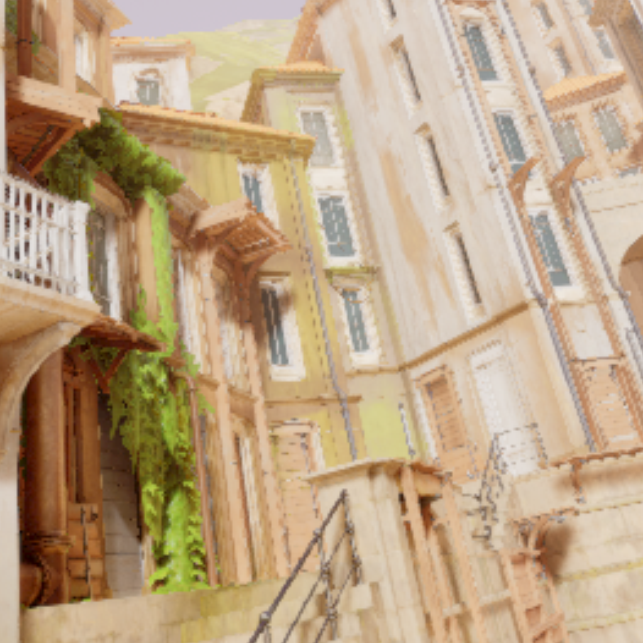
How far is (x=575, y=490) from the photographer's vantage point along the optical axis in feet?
61.0

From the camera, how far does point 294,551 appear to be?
19.8 meters

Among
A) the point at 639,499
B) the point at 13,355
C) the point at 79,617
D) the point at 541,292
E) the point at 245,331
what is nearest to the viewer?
the point at 13,355

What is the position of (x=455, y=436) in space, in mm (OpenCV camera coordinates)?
(4116, 3289, 24955)

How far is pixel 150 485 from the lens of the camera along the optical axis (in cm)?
1417

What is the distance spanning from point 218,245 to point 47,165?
6.04 m

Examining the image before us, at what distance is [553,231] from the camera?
24508 mm

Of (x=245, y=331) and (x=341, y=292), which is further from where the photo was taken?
(x=341, y=292)

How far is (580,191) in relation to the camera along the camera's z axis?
24427 mm

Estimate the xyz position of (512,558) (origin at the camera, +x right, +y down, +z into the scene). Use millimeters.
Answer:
(3528, 4221, 15464)

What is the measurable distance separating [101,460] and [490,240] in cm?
1407

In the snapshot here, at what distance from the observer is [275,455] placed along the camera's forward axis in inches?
815

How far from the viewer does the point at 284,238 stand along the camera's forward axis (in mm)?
21597

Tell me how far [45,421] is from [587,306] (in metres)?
17.1

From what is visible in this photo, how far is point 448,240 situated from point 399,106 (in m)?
5.62

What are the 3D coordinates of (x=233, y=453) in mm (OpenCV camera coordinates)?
(-1965, 2759, 18110)

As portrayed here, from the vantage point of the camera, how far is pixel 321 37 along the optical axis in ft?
103

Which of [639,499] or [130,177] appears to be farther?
[639,499]

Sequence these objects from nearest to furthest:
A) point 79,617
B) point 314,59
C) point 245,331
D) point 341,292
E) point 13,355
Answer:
1. point 13,355
2. point 79,617
3. point 245,331
4. point 341,292
5. point 314,59

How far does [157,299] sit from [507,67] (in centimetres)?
1638

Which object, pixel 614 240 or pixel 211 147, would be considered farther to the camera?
pixel 614 240

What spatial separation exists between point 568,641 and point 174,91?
1051 inches

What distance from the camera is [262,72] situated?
2917 centimetres
